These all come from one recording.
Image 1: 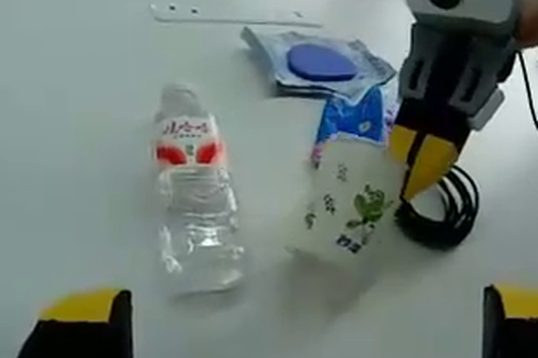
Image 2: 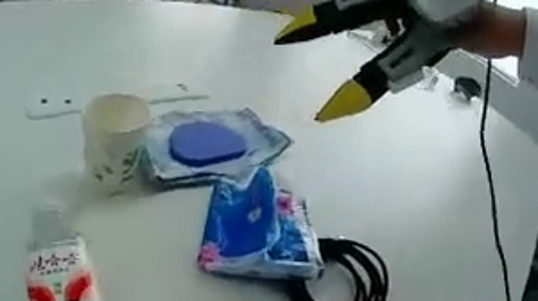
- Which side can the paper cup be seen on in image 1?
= right
